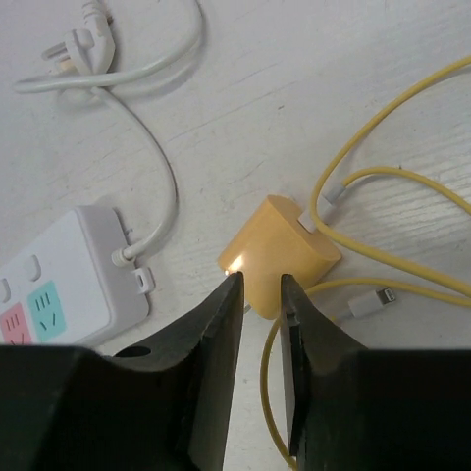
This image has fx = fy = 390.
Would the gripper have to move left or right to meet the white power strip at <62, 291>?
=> Left
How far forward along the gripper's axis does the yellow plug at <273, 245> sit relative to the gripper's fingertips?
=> 2.5 centimetres
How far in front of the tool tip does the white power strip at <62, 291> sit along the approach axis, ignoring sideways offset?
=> 4.4 centimetres
